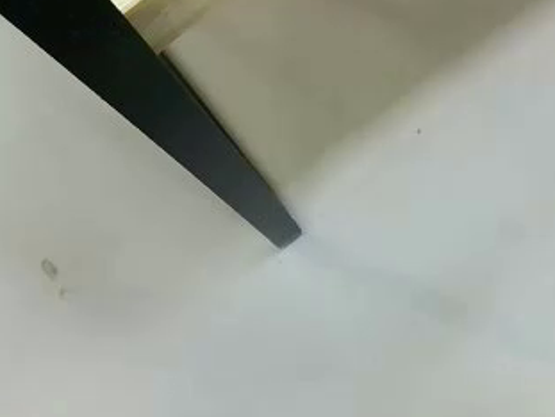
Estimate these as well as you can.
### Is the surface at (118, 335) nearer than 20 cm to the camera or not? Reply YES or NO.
NO

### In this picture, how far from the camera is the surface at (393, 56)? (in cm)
25.4 cm

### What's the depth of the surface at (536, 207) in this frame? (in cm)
23.1 cm

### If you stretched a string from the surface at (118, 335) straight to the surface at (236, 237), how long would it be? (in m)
0.061 m

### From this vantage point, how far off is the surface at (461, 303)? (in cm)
22.8 cm

